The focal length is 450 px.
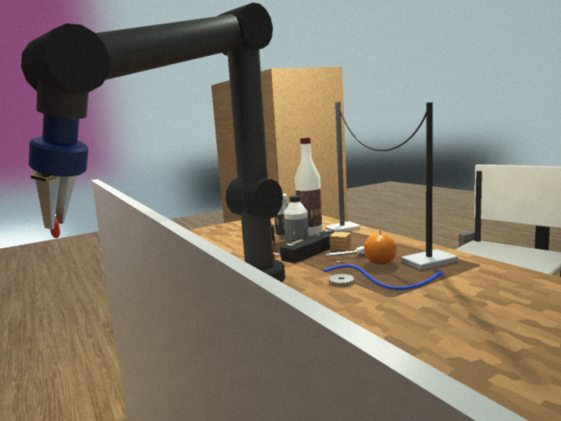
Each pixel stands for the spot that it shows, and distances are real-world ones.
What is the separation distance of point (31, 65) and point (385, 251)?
0.802m

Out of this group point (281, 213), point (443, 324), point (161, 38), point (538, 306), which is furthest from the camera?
point (281, 213)

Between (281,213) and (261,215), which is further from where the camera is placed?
(281,213)

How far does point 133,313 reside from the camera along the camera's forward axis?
3.522ft

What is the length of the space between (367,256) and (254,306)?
69.7 centimetres

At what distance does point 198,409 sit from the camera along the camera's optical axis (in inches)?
26.42

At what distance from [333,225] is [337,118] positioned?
0.336 m

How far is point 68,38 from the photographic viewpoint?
565mm

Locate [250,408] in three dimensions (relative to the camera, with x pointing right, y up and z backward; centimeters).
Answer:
(-3.2, -21.2, -47.6)

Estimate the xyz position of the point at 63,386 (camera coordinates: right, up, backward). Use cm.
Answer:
(-101.8, -82.3, -203.2)

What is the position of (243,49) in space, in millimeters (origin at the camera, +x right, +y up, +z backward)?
(-75, 326, -901)

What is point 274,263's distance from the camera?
103.6cm

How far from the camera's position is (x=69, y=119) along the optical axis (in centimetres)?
61.8

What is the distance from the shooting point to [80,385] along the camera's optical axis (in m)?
2.033

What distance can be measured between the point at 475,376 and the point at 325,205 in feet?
6.320

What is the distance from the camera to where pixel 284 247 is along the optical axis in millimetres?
1148

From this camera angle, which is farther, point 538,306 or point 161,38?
point 538,306

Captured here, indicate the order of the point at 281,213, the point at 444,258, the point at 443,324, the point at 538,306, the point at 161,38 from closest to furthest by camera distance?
the point at 161,38 < the point at 443,324 < the point at 538,306 < the point at 444,258 < the point at 281,213

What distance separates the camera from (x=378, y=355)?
11.04 inches

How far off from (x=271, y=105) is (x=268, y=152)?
252 millimetres

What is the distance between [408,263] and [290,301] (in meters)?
0.762

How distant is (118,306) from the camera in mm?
1282
